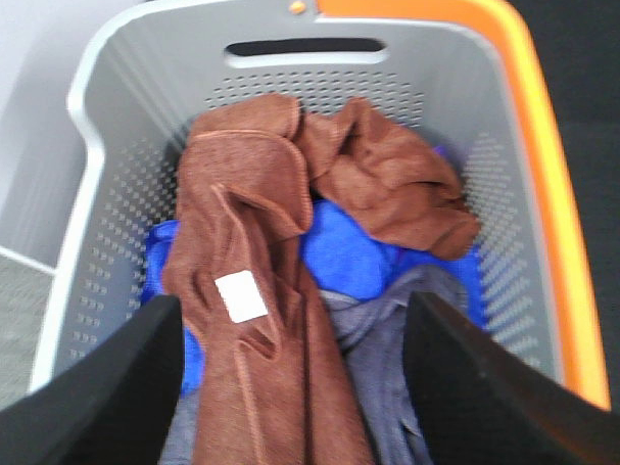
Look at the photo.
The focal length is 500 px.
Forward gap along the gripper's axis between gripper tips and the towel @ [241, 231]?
The towel @ [241, 231] is 5.5 inches ahead.

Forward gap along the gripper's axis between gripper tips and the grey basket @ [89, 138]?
The grey basket @ [89, 138] is 8.1 inches ahead.

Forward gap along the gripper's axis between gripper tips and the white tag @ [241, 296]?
The white tag @ [241, 296] is 5.6 inches ahead.

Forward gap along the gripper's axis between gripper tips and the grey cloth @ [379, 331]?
The grey cloth @ [379, 331] is 7.1 inches ahead.

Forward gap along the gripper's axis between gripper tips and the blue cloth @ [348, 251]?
The blue cloth @ [348, 251] is 8.9 inches ahead.

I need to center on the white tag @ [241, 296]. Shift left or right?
It's left for the white tag @ [241, 296].

